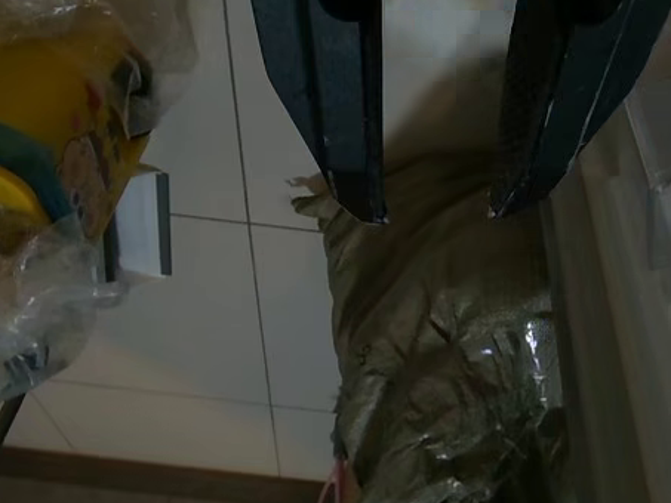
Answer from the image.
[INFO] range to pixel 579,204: 40.1 centimetres.
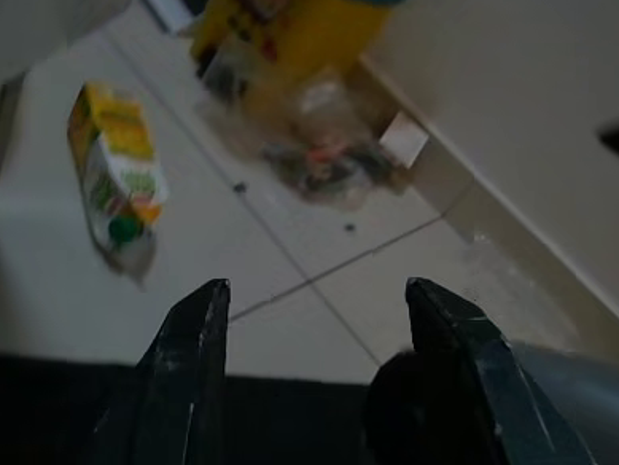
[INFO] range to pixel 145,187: 69.0 centimetres.
